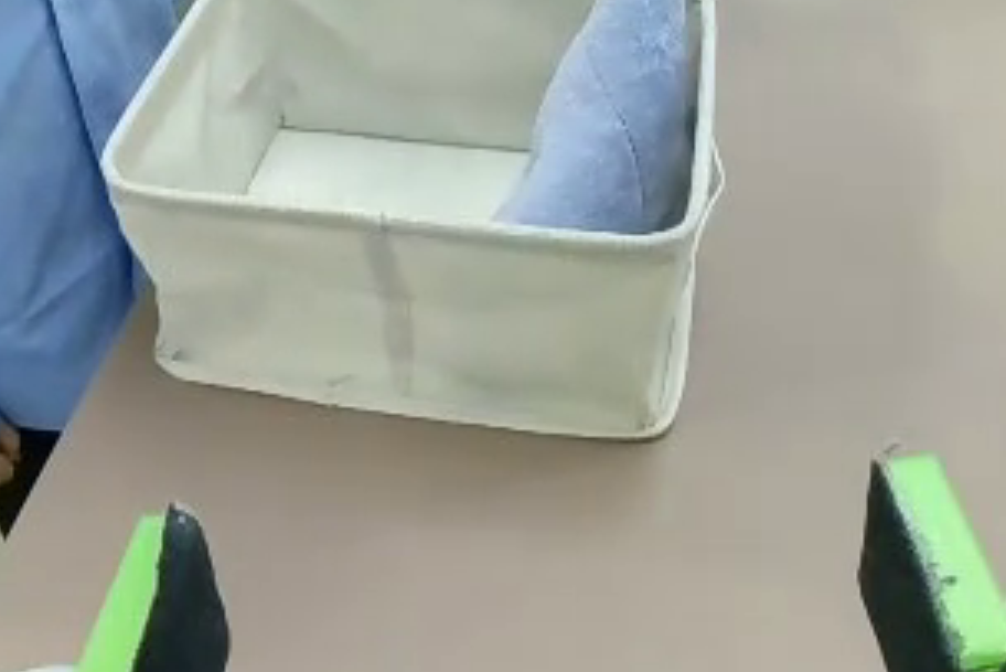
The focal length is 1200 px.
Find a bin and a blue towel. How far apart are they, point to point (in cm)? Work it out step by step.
Bin: at (319, 157), depth ≈ 75.3 cm
Blue towel: at (610, 127), depth ≈ 58.4 cm
Difference in the image plane ≈ 15.6 cm
Depth difference = 75.3 - 58.4 = 16.9 cm
Total distance = √(difference in the image plane² + depth difference²) = √(15.6² + 16.9²) = 23.0 cm
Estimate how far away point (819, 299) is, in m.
0.648
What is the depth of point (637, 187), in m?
0.594
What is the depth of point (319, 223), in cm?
52.6
